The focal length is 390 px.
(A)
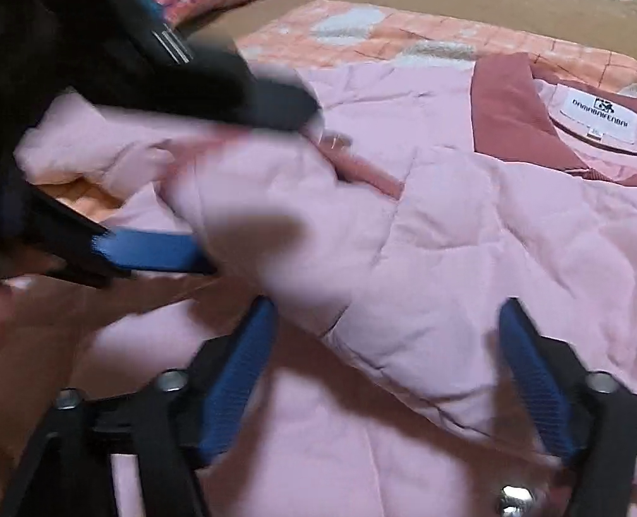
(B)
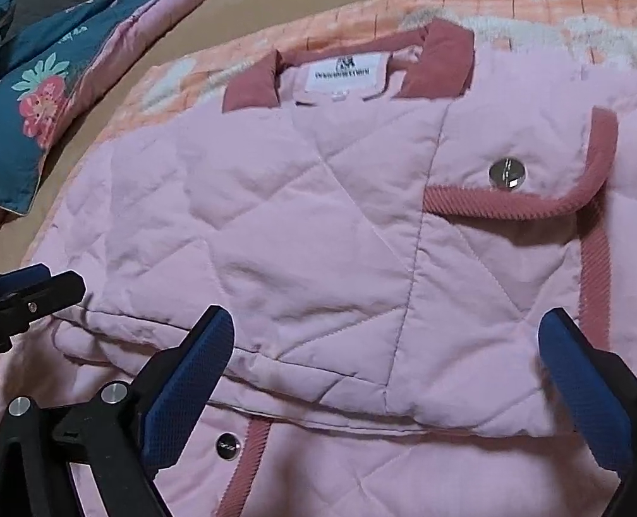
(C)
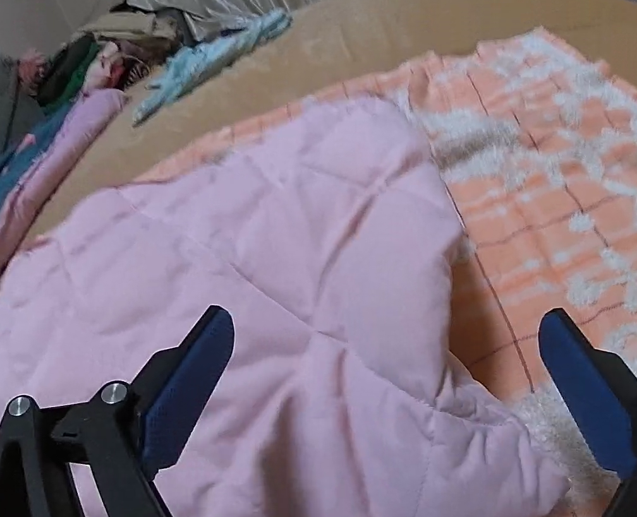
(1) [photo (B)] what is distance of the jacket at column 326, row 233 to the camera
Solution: 16 cm.
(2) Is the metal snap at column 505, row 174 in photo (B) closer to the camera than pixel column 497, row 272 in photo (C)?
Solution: Yep.
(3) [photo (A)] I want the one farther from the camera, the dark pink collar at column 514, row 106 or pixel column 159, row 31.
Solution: The dark pink collar at column 514, row 106.
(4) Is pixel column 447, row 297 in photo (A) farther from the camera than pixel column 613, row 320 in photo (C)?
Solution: Nope.
